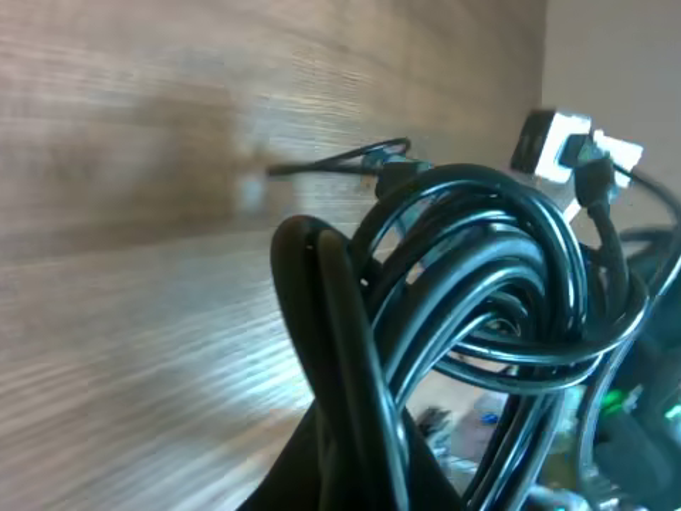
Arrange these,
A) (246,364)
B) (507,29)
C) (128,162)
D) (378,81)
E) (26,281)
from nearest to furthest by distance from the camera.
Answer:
(26,281), (128,162), (246,364), (378,81), (507,29)

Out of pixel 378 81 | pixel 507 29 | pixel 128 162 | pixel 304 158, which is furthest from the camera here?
pixel 507 29

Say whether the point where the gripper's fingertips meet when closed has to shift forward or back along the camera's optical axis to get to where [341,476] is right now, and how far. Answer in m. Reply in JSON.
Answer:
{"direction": "back", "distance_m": 0.029}

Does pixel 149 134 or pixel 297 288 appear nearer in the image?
pixel 297 288

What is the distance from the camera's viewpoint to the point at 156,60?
0.250m

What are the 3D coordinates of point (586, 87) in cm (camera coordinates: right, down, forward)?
(41.4, -28.2, 75.0)

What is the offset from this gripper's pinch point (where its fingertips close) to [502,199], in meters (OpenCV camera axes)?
(0.041, -0.049, 0.030)

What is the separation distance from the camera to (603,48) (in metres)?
0.730

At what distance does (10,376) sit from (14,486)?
0.174 feet

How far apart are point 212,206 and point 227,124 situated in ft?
0.172

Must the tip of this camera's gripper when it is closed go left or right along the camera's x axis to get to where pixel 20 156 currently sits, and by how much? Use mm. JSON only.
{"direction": "left", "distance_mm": 144}

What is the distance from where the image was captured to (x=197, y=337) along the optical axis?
289mm

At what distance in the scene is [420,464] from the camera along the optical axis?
65 mm

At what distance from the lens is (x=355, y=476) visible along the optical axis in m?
0.065

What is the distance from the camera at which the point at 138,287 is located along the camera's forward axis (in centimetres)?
25.5

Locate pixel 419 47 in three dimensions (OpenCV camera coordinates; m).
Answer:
(0.079, -0.207, 0.454)

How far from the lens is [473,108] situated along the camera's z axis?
0.564m

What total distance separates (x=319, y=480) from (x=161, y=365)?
0.769 feet

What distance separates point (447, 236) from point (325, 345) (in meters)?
0.051

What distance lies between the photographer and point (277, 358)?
1.130ft

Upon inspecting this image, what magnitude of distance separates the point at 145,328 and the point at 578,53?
0.803 meters

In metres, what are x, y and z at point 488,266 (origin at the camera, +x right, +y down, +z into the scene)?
(0.036, 0.003, 0.109)

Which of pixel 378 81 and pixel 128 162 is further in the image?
pixel 378 81

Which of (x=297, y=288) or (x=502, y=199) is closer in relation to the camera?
(x=297, y=288)

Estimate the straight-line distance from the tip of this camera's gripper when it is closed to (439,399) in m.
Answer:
0.524

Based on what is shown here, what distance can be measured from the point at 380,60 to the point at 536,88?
47.3 cm

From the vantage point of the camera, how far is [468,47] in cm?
53.9
